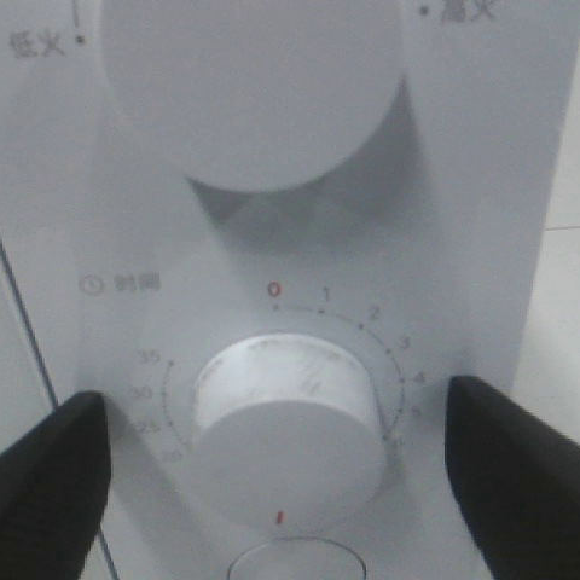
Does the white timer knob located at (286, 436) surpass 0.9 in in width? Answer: Yes
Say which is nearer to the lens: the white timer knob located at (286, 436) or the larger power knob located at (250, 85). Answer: Should be the larger power knob.
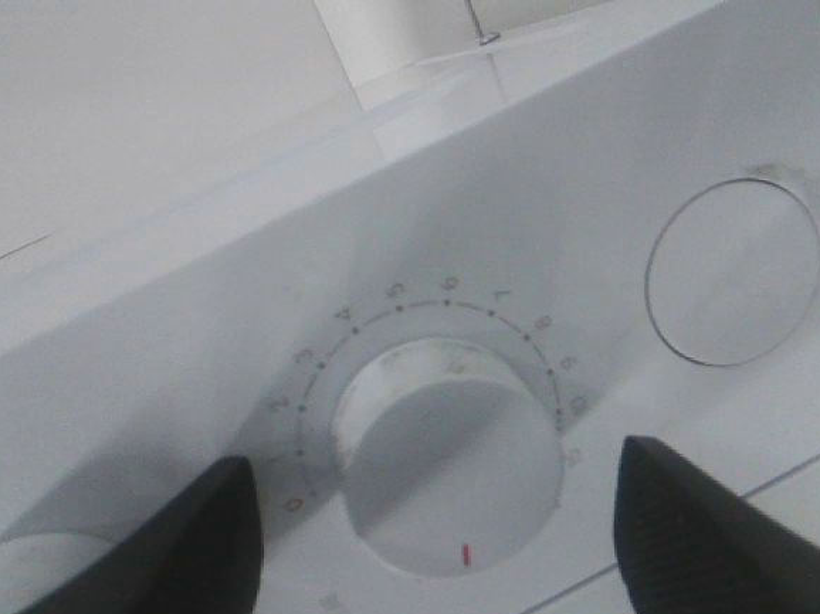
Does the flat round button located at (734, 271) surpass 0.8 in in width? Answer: Yes
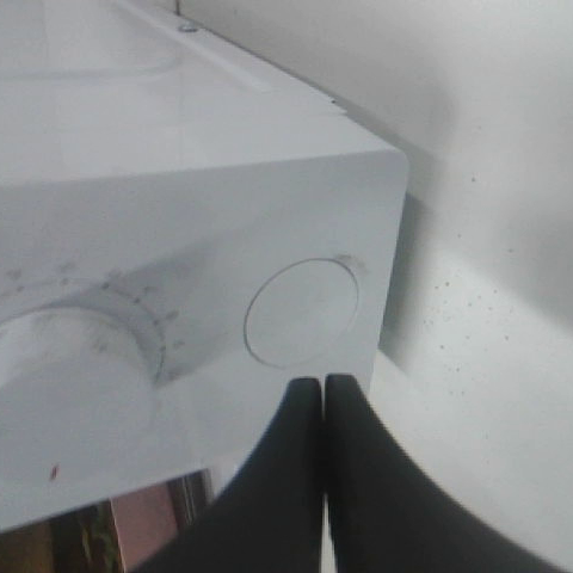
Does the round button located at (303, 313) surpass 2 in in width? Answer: No
